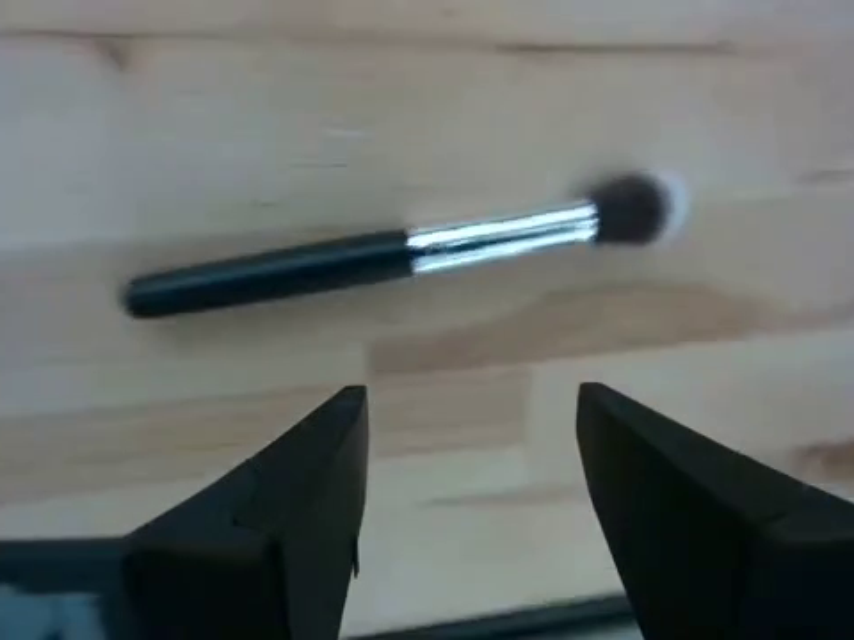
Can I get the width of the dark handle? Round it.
1 cm
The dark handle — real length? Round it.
7 cm
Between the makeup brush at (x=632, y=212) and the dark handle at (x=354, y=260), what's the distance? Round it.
8 cm
